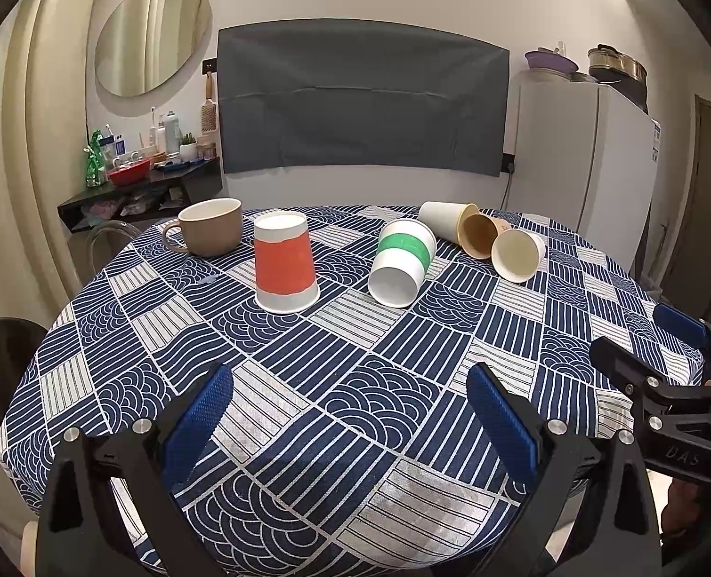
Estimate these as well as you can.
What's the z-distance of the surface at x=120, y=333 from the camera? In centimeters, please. About 24.2 cm from the camera.
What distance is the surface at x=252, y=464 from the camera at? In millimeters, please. Close to 158 mm.
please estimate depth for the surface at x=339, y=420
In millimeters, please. 195 mm from the camera.
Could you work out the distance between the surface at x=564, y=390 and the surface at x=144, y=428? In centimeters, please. Roughly 30.2 cm in a straight line.
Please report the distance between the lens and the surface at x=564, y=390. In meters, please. Somewhere near 0.208 m.
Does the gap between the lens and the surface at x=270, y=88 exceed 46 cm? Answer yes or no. yes
